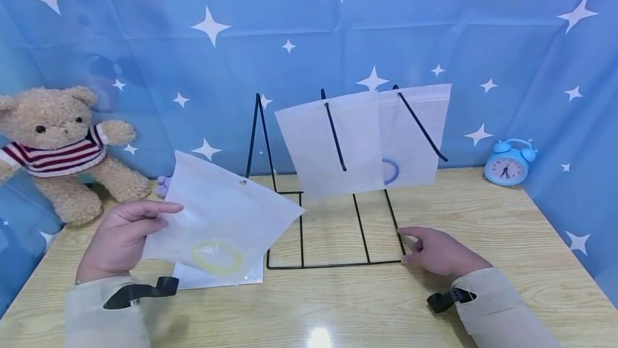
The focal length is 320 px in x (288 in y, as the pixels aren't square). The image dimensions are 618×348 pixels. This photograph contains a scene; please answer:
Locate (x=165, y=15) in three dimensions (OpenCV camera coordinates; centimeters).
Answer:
(-23.0, -28.2, 54.4)

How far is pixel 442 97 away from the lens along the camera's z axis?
50.7 cm

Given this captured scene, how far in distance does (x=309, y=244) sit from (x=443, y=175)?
387 mm

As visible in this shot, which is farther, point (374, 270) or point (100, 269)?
point (374, 270)

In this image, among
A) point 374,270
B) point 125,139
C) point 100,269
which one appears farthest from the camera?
point 125,139

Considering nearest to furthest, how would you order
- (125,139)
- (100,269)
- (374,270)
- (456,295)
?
(100,269), (456,295), (374,270), (125,139)

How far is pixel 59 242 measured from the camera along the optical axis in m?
0.643

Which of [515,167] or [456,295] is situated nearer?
[456,295]

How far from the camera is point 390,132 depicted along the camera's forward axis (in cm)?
56.3

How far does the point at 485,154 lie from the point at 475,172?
0.053m

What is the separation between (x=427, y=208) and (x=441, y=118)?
0.243m

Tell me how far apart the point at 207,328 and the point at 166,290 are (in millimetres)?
125

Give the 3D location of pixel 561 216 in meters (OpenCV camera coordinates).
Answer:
(0.519, 0.097, 0.638)

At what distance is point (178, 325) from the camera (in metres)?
0.506

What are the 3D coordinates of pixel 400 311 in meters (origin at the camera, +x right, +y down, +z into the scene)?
(0.148, 0.248, 0.508)

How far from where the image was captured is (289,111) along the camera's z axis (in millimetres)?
499

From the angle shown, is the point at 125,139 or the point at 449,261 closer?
the point at 449,261

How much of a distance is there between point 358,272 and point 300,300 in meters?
0.117

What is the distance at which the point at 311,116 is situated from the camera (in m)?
0.502

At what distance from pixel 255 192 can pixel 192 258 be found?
19.1 cm

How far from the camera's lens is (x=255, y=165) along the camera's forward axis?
71.5 centimetres

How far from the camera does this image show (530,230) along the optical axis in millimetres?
624

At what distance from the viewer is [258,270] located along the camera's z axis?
0.567 meters
